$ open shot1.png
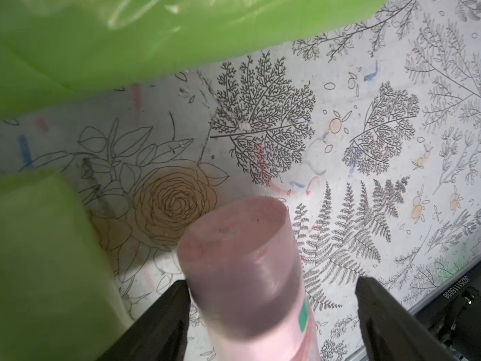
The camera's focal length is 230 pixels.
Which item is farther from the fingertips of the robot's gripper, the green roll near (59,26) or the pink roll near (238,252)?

green roll

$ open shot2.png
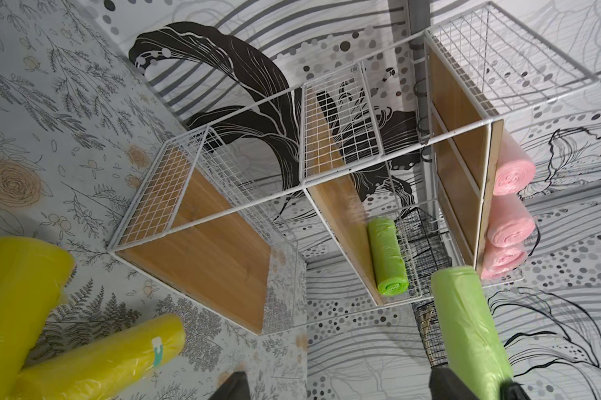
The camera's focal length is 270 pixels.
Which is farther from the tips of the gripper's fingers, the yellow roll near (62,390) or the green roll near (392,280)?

green roll

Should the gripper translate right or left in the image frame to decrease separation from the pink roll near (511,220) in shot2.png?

right

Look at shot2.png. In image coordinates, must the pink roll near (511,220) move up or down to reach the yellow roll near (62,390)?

down

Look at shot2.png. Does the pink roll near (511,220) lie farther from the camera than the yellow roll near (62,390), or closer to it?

farther

